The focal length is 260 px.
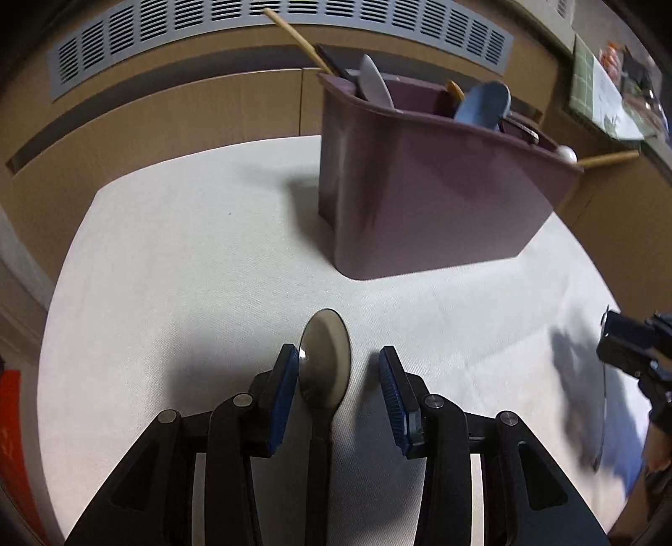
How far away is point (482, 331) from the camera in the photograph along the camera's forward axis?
0.472 feet

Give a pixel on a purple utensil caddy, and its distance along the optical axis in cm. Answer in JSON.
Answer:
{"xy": [424, 202], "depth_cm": 11.3}

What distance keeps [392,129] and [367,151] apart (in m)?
0.014

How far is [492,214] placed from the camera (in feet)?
0.429

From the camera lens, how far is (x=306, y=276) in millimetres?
155

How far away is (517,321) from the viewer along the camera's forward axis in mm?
150

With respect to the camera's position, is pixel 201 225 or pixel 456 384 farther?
pixel 201 225

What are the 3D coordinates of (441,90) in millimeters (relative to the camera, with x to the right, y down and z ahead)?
(70, -129, 127)

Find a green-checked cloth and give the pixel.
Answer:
(597,84)

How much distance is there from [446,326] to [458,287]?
0.113 ft

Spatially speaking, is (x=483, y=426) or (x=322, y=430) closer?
(x=483, y=426)

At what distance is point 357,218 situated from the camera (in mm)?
120

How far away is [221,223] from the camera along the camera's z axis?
6.88 inches

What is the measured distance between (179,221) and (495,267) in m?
0.253

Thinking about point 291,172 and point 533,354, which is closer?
point 533,354

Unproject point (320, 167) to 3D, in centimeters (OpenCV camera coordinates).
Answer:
(-1.1, -7.6, 15.9)

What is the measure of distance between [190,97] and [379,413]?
319 mm

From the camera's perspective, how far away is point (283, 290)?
148mm

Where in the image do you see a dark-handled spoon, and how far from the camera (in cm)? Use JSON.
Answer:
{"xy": [326, 366], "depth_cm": 11.9}

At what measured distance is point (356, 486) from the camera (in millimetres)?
91
